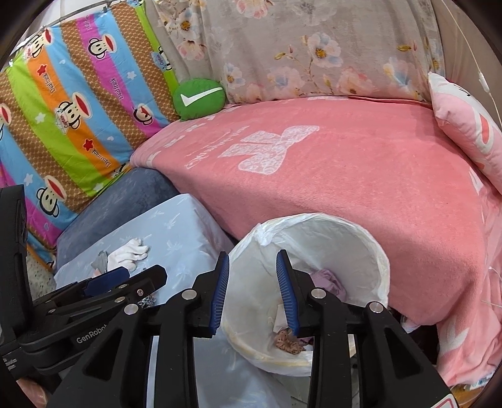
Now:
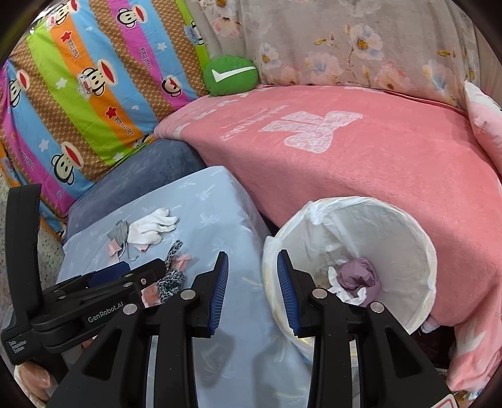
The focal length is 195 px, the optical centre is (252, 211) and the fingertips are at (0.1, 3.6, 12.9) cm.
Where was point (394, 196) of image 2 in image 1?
[342, 209]
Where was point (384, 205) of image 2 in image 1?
[332, 219]
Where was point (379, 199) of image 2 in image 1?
[326, 213]
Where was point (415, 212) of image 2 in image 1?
[365, 221]
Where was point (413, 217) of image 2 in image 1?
[363, 227]
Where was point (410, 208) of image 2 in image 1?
[359, 218]
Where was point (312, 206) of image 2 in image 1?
[259, 229]
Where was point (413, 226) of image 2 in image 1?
[363, 236]
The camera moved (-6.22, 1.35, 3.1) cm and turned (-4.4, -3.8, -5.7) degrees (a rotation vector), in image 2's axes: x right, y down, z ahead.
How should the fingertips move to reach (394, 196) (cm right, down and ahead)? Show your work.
In image 1: (342, 209)
Lens distortion: too large to triangulate
Depth ≈ 24.7 cm
Right of the camera ≈ 22.5 cm
Down from the camera ≈ -2.3 cm
Offset = (right, down, depth) - fingertips = (22.5, -2.3, 24.7) - (0.1, 3.6, 12.9) = (22.4, -5.9, 11.8) cm
Between the fingers? no
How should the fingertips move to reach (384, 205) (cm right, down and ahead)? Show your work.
In image 1: (332, 219)
Lens distortion: too large to triangulate
Depth ≈ 26.1 cm
Right of the camera ≈ 21.2 cm
Down from the camera ≈ -0.9 cm
Offset = (right, down, depth) - fingertips = (21.2, -0.9, 26.1) - (0.1, 3.6, 12.9) = (21.1, -4.5, 13.2) cm
Between the fingers? no
